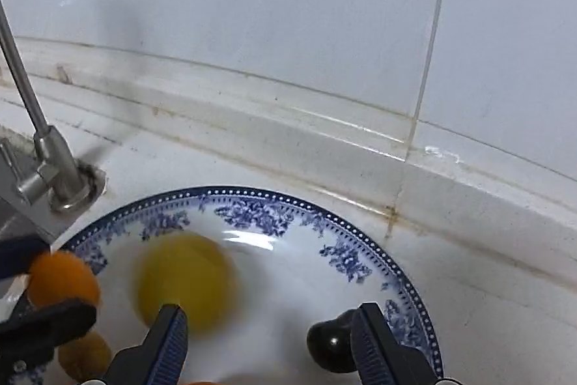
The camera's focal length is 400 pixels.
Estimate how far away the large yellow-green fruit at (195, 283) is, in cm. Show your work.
True size ≈ 4.3 cm
Edges: (137, 272), (235, 291)
Apparent size = sqrt((235 - 137)^2 + (291 - 272)^2) = 100 px
Distance = focal length * true size / apparent size = 400 * 4.3 / 100 = 17.2 cm
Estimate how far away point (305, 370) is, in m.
0.173
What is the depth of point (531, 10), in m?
0.134
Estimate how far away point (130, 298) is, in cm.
20.1
